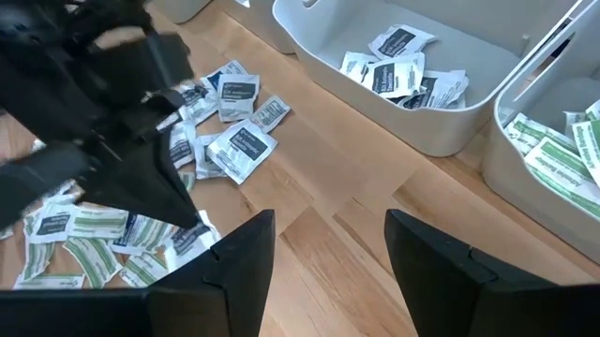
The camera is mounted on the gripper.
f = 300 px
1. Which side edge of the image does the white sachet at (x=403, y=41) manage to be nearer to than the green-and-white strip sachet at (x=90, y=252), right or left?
right
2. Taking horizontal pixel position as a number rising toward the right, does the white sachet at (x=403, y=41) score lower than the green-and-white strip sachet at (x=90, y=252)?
no
